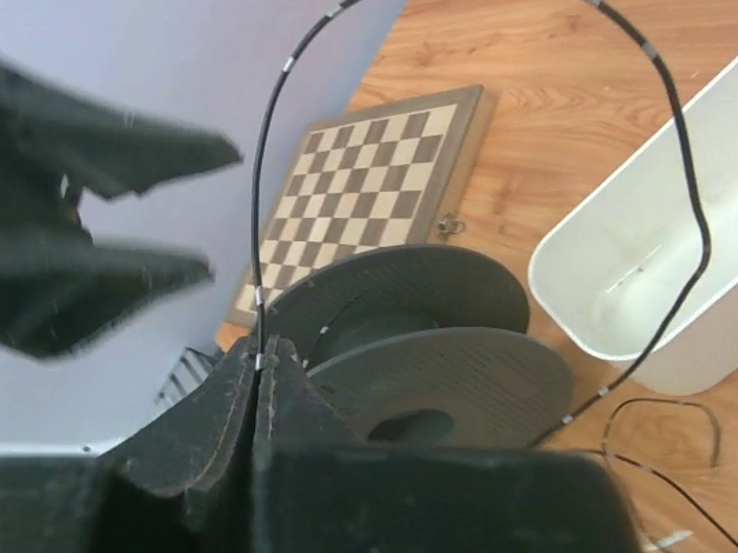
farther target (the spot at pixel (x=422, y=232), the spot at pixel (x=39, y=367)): spot at pixel (x=39, y=367)
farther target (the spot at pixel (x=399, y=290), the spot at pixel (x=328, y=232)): spot at pixel (x=328, y=232)
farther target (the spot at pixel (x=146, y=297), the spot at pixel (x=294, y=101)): spot at pixel (x=294, y=101)
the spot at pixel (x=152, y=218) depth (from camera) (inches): 28
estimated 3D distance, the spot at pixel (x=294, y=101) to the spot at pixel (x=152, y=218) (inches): 10
